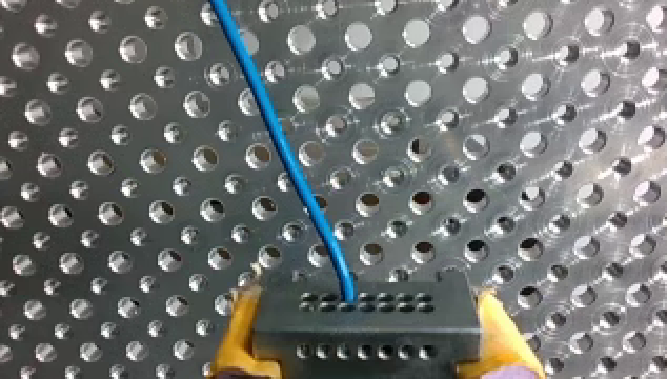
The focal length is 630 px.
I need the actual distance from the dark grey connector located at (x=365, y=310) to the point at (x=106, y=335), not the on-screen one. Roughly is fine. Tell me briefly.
I get 19 cm.

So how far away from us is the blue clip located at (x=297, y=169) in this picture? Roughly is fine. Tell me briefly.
This image doesn't seem to have a blue clip in it.

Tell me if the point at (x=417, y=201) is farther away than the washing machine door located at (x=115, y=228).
The camera can't see the washing machine door from here.

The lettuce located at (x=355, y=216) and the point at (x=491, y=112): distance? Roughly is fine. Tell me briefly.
I'd need a view that shows the lettuce, and this one doesn't.

